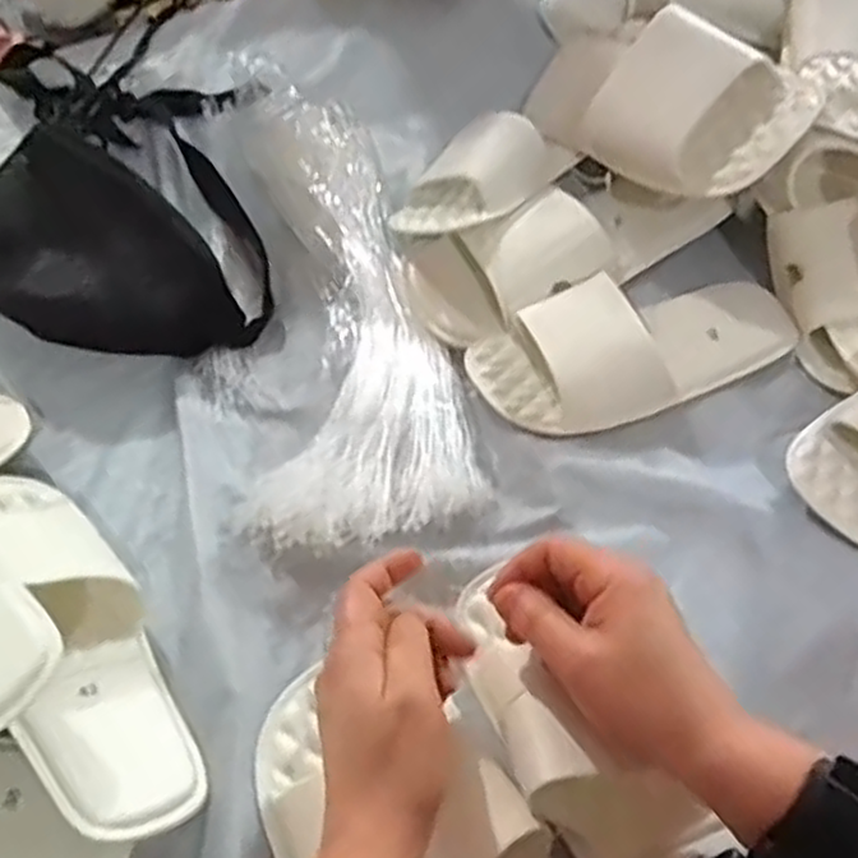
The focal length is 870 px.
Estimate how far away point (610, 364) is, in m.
0.563
